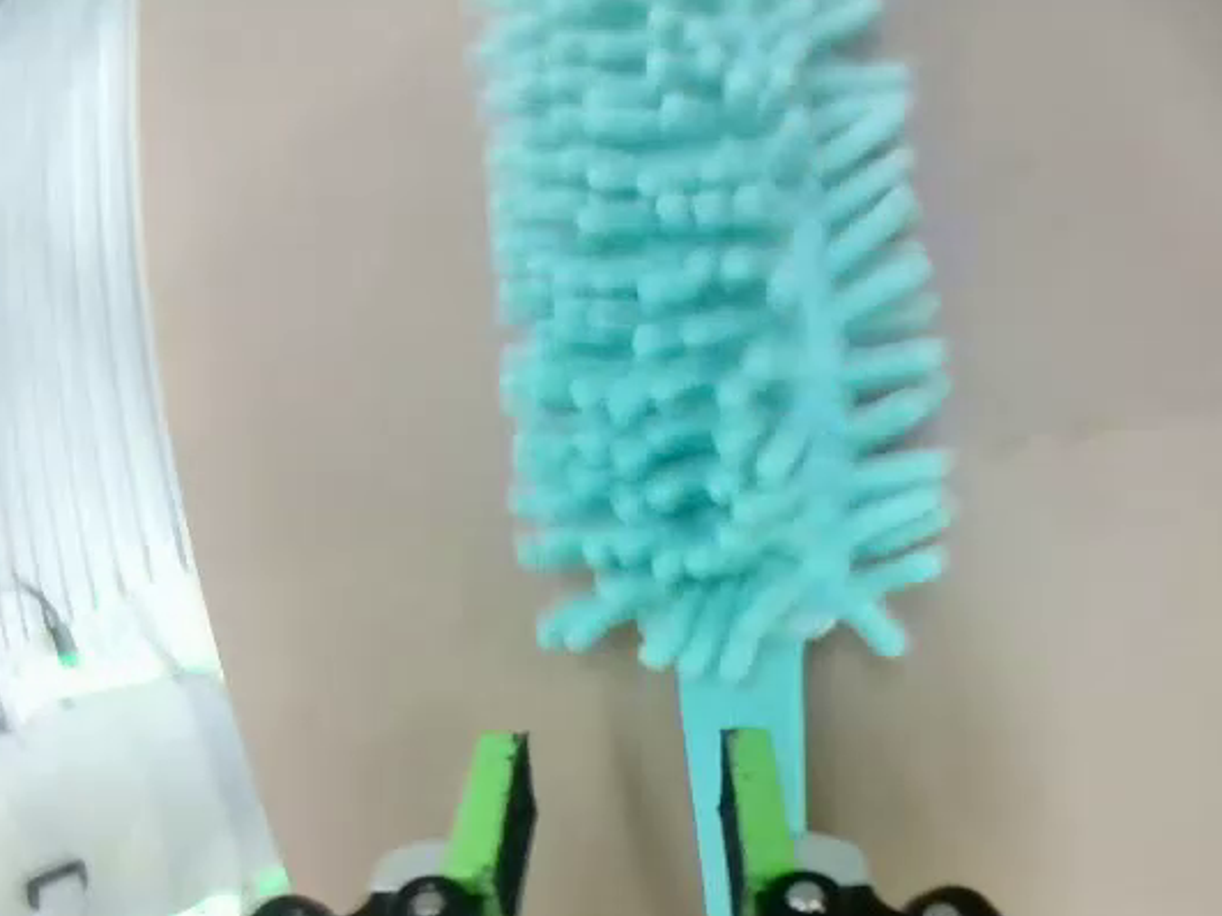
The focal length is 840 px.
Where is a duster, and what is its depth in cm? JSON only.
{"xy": [716, 339], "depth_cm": 21.1}
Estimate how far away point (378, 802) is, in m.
0.264
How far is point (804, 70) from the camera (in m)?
0.207
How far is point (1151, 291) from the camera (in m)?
0.197
